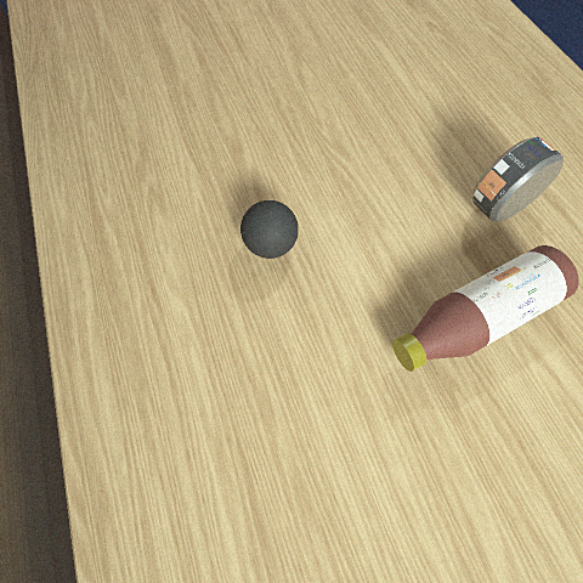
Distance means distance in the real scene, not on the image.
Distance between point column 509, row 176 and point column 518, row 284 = 10.7 centimeters
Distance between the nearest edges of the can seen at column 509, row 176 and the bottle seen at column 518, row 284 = 4.7 centimeters
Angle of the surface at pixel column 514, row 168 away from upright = 54°
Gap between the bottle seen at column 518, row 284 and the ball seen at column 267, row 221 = 13.1 centimeters
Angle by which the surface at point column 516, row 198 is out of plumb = 0°
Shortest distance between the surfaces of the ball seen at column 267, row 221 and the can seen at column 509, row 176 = 18.0 centimeters
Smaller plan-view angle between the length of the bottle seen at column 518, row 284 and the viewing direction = 63°
